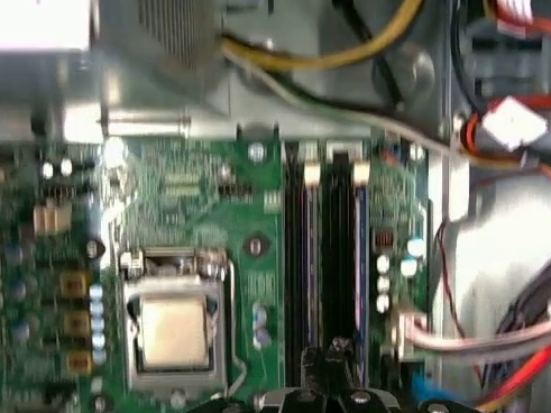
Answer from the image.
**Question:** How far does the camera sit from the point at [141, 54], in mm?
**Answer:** About 79 mm.

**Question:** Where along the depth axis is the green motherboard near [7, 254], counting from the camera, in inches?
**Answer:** 8.2 in or so.

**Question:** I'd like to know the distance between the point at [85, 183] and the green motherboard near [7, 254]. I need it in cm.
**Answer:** About 4.9 cm.

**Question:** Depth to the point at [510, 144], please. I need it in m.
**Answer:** I'd estimate 0.139 m.

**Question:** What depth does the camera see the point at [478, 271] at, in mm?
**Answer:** Roughly 222 mm.

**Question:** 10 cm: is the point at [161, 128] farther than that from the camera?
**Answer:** yes

